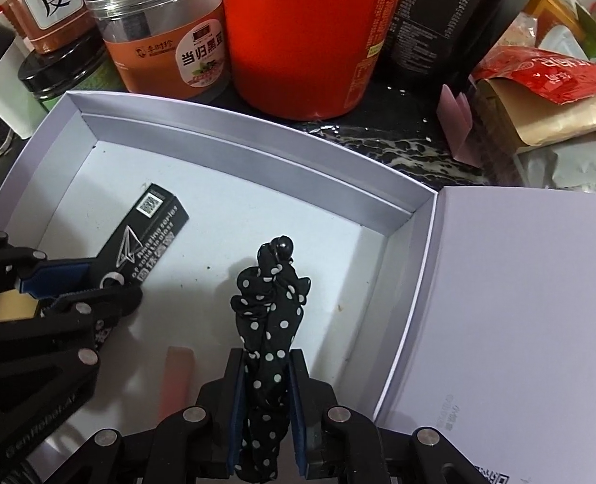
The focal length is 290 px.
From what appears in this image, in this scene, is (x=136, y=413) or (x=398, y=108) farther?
(x=398, y=108)

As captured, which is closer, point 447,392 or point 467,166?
point 447,392

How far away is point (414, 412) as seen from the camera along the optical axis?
0.079 m

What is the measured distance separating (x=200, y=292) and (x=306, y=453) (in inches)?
4.25

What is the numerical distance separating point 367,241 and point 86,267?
155 mm

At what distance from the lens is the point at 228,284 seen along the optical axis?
0.151m

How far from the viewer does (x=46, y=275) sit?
0.317 ft

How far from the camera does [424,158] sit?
0.200 m

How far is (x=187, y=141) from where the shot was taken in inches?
5.94

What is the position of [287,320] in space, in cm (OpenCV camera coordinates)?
(-0.3, 2.9, 10.5)

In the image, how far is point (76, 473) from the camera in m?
0.035

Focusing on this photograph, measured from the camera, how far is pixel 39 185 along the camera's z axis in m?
0.130

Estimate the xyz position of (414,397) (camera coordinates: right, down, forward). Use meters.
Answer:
(0.041, 0.050, 0.083)

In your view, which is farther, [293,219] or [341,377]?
[293,219]

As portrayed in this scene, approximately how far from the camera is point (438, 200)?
0.118 m

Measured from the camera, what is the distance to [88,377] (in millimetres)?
66

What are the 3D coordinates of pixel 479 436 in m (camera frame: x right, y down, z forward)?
(0.057, 0.055, 0.061)

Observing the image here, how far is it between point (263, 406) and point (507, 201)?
12.3 centimetres

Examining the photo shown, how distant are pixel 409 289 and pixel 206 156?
0.422 feet

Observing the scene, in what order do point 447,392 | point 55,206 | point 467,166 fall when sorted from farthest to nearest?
point 467,166, point 55,206, point 447,392

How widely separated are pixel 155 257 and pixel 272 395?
0.097 m

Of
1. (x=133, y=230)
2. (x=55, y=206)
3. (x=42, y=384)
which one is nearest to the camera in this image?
(x=42, y=384)

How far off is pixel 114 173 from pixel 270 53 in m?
0.126
